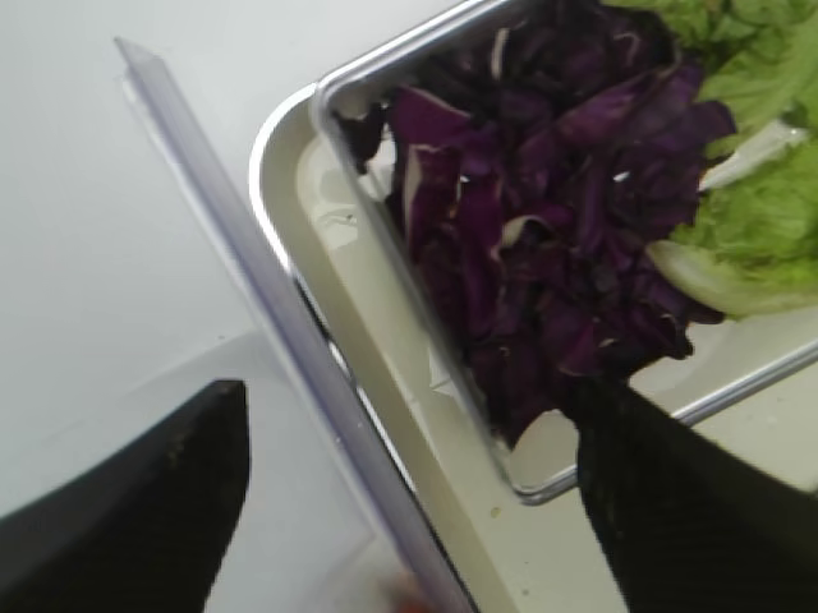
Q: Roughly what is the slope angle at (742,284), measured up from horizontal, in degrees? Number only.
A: 39
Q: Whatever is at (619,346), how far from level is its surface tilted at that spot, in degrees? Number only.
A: 7
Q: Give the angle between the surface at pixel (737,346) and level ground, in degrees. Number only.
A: 1
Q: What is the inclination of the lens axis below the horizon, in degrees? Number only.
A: 79
